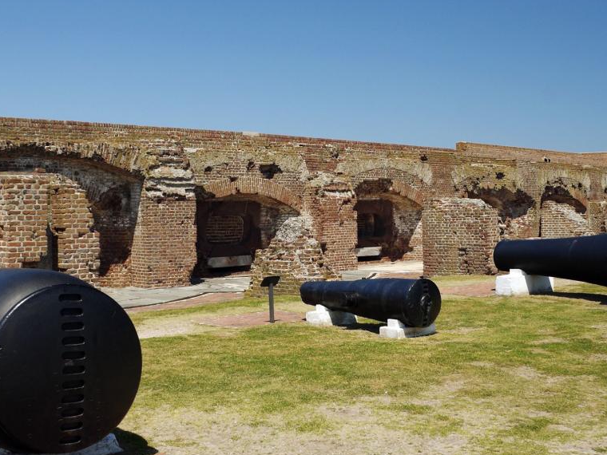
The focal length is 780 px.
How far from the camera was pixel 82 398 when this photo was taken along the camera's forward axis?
4.11 m

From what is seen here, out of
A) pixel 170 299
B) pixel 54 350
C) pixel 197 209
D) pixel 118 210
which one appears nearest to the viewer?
pixel 54 350

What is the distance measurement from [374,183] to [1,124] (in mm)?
9989

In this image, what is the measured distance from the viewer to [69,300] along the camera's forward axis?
410 cm

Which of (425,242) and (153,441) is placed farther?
(425,242)

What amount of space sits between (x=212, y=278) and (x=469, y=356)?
36.0 feet

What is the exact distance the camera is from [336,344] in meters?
8.35

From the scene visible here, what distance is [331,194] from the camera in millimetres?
19281

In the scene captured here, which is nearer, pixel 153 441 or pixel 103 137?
pixel 153 441

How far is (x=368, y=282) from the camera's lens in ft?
29.5

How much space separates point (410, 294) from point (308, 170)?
35.7 feet

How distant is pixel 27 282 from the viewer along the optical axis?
4145 mm

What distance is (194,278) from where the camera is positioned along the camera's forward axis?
17665 mm

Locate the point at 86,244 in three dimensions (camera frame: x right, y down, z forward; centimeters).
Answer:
(-352, 28, 1258)

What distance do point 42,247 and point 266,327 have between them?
13.2 feet

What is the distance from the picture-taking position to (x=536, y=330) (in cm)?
896

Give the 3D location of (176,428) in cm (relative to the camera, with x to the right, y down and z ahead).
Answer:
(-86, 137, 526)

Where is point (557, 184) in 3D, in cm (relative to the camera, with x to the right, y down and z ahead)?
(829, -139, 2552)

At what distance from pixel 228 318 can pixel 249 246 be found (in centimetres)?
937

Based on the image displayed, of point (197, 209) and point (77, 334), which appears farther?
point (197, 209)

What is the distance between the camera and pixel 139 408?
229 inches

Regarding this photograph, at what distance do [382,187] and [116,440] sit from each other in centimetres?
1677

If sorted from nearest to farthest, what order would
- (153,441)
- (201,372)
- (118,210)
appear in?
(153,441) < (201,372) < (118,210)
